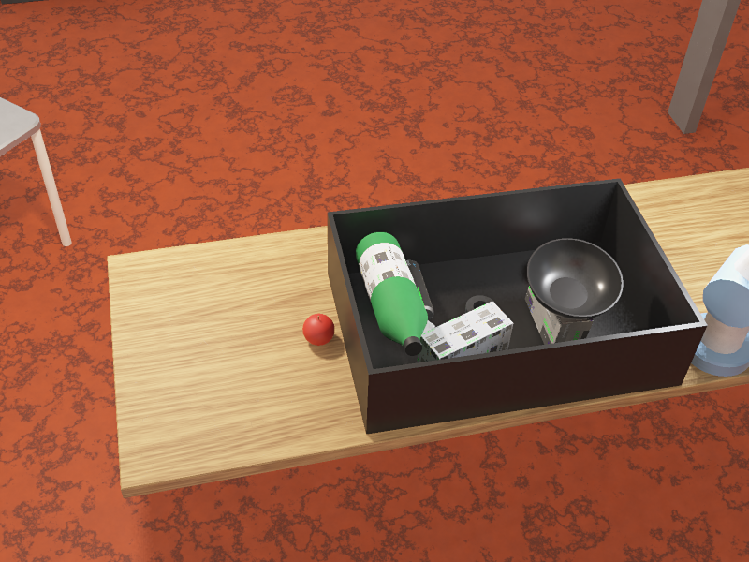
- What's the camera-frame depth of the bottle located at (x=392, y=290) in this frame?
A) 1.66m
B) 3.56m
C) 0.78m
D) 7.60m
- A) 1.66m
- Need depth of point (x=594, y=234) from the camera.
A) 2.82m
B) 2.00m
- B) 2.00m
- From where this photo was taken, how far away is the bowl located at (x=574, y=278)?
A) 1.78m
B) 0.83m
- A) 1.78m
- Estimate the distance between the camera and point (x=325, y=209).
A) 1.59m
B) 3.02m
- B) 3.02m
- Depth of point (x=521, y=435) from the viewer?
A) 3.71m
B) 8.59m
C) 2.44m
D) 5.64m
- C) 2.44m
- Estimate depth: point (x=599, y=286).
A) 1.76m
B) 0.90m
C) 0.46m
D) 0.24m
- A) 1.76m
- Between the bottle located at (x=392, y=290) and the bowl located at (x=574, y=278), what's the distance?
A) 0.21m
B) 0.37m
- B) 0.37m
